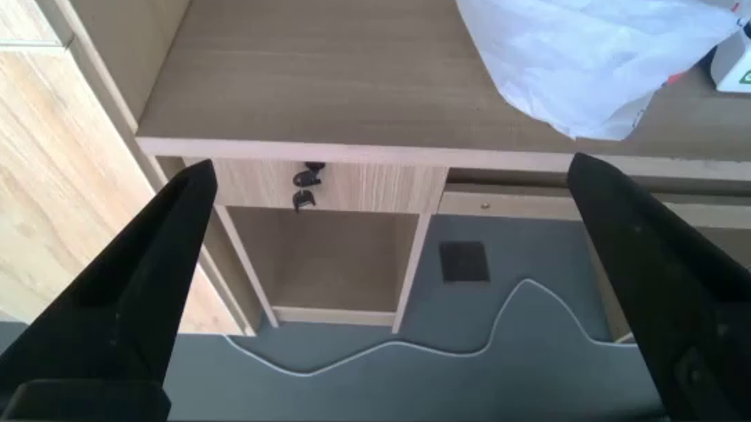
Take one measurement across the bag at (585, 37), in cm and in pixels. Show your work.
True span ≈ 27.8 cm
Opposite edges: (472, 37), (740, 37)
Apparent span = 740 − 472 = 268 px
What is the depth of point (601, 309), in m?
1.098
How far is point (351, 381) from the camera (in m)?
0.995
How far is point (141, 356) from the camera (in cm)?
8.8
